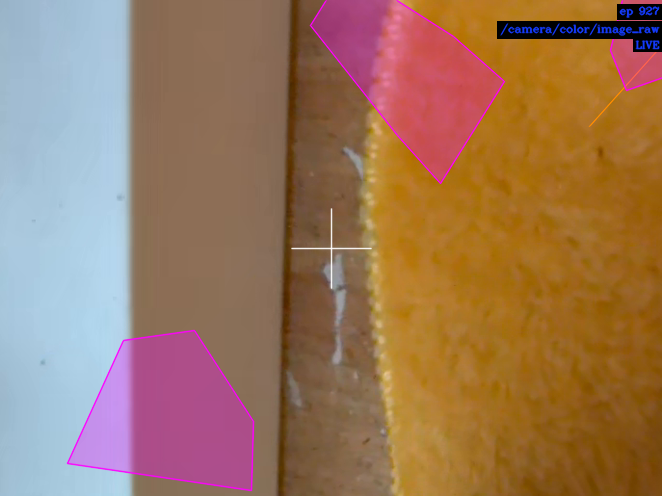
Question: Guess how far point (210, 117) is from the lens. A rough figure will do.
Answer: around 13cm

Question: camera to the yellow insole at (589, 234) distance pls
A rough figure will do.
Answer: around 10cm

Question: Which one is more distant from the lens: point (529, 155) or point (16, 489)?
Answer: point (16, 489)

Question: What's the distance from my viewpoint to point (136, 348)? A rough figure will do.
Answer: around 11cm

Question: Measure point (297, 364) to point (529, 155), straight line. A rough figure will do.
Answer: around 6cm

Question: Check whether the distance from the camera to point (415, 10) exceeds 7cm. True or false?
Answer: true

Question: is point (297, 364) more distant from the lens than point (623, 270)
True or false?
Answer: true

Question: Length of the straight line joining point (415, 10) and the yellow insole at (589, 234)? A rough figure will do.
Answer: around 5cm

